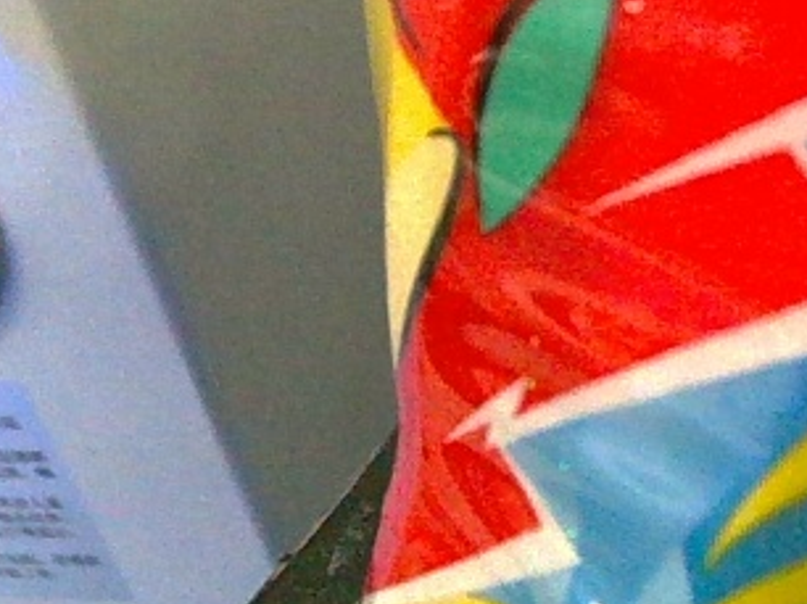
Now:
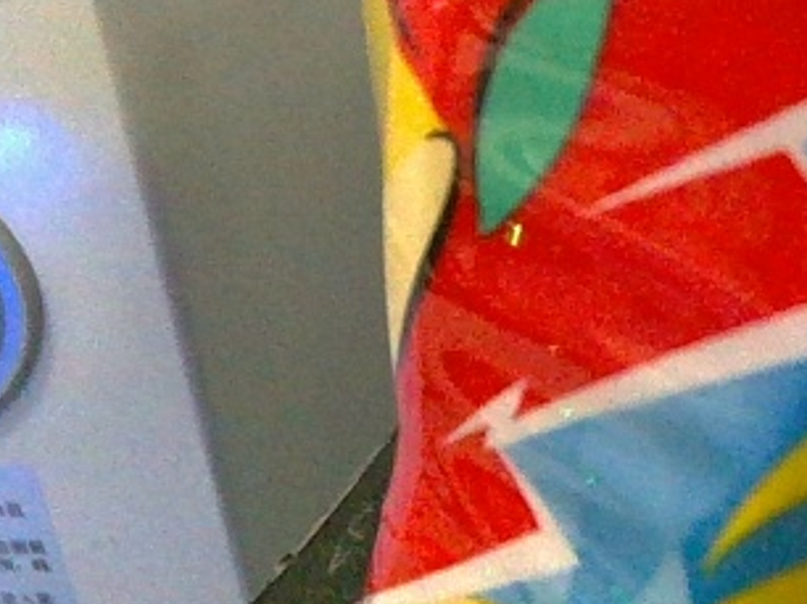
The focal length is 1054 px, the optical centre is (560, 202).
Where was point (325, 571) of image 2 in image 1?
on the gripper
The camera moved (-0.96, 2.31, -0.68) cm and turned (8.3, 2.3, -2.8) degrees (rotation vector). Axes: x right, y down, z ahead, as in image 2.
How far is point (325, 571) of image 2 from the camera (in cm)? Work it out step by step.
In image 1: it moves with the camera, so can't triangulate
Depth by eye ~ 7.5 cm
